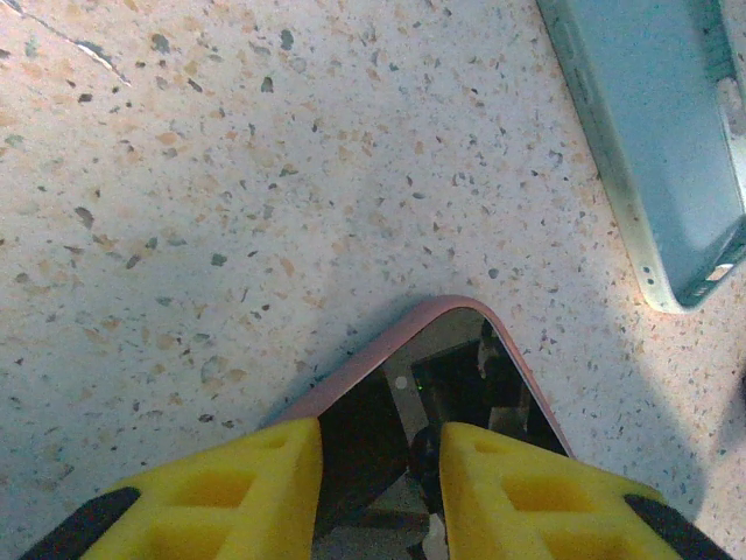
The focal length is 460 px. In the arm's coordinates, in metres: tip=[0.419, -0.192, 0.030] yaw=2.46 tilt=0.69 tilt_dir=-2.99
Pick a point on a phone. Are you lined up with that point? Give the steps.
Phone: at (455, 357)
Going straight down, the gripper lands at: (362, 435)
Error right in the image ≈ 0.024 m
Error up in the image ≈ 0.016 m
Image right, in the arm's axes = (cos(yaw), sin(yaw)) = (cos(2.46), sin(2.46)) = (-0.777, 0.630)
Image up, in the arm's axes = (-sin(yaw), cos(yaw)) = (-0.630, -0.777)
Move = error right × image right + error up × image up = 0.024 × (-0.777, 0.630) + 0.016 × (-0.630, -0.777) = (-0.029, 0.003) m
Target = tip + move = (0.419, -0.192) + (-0.029, 0.003) = (0.390, -0.189) m
Length of the move = √((-0.029)² + 0.003²) = 0.029 m
Lined up (within 0.02 m)? 0.029 ≥ 0.02, so no
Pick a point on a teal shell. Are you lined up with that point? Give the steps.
Teal shell: at (653, 128)
Going straight down, the gripper lands at: (362, 435)
Error right in the image ≈ 0.114 m
Error up in the image ≈ 0.088 m
Image right, in the arm's axes = (cos(yaw), sin(yaw)) = (cos(2.46), sin(2.46)) = (-0.777, 0.630)
Image up, in the arm's axes = (-sin(yaw), cos(yaw)) = (-0.630, -0.777)
Move = error right × image right + error up × image up = 0.114 × (-0.777, 0.630) + 0.088 × (-0.630, -0.777) = (-0.144, 0.003) m
Target = tip + move = (0.419, -0.192) + (-0.144, 0.003) = (0.275, -0.189) m
Length of the move = √((-0.144)² + 0.003²) = 0.144 m
Lined up (within 0.02 m)? 0.144 ≥ 0.02, so no
